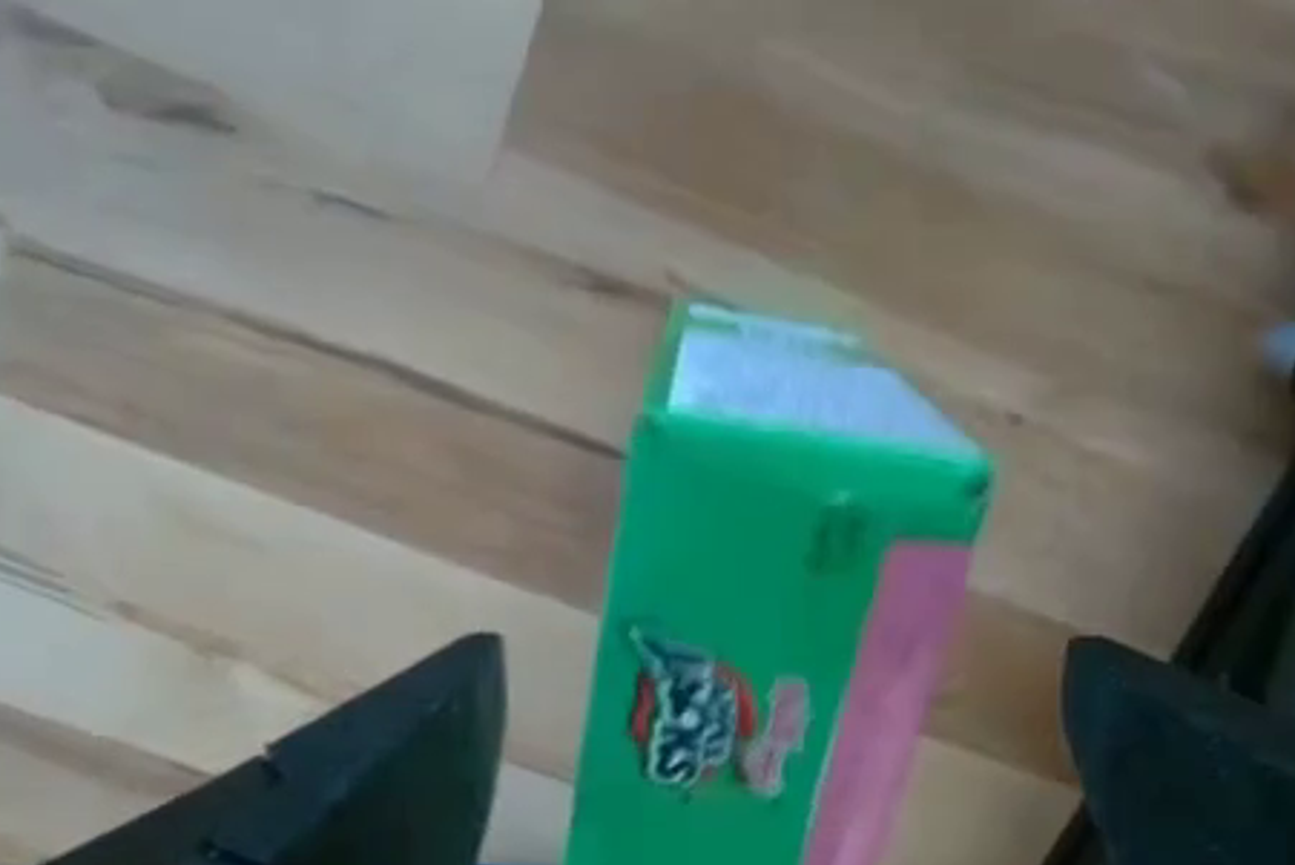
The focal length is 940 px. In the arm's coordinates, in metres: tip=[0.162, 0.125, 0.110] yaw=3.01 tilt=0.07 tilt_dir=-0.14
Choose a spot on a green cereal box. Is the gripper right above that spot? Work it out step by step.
Green cereal box: pixel (776, 694)
Spot straight below the gripper: (792, 655)
Gap right in the image ≈ -0.001 m
Gap up in the image ≈ -0.005 m
Image right, in the arm's axes = (cos(yaw), sin(yaw)) = (cos(3.01), sin(3.01)) = (-0.991, 0.131)
Image up, in the arm's axes = (-sin(yaw), cos(yaw)) = (-0.131, -0.991)
Move = gap right × image right + gap up × image up = -0.001 × (-0.991, 0.131) + (-0.005) × (-0.131, -0.991) = (0.002, 0.005) m
New position = tip + move = (0.162, 0.125) + (0.002, 0.005) = (0.164, 0.130) m
Distance to move = √(0.002² + 0.005²) = 0.005 m
Lined up (within 0.02 m)? 0.005 < 0.02, so yes
